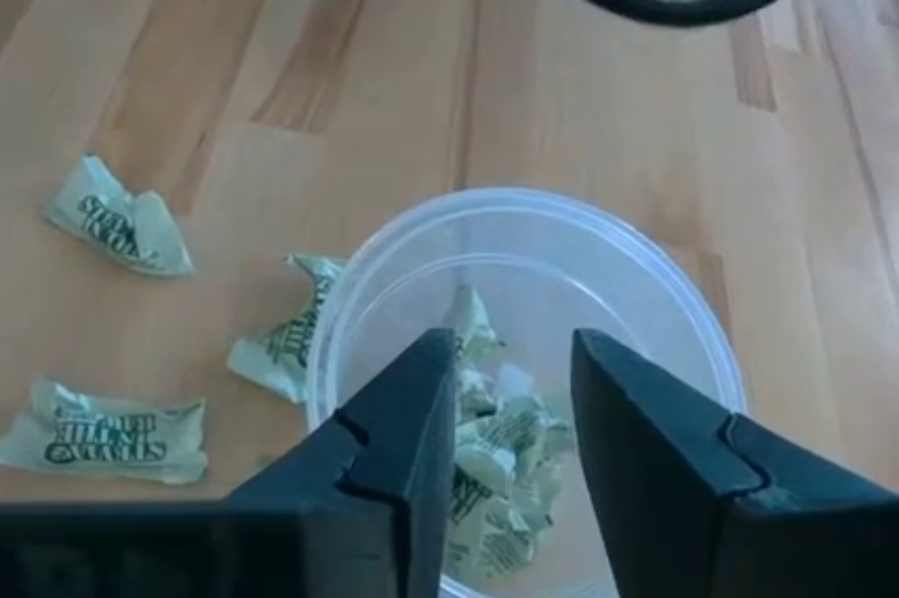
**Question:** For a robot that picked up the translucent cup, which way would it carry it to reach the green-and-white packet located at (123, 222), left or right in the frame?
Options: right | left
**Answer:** left

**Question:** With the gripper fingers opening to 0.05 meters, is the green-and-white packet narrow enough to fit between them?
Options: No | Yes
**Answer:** Yes

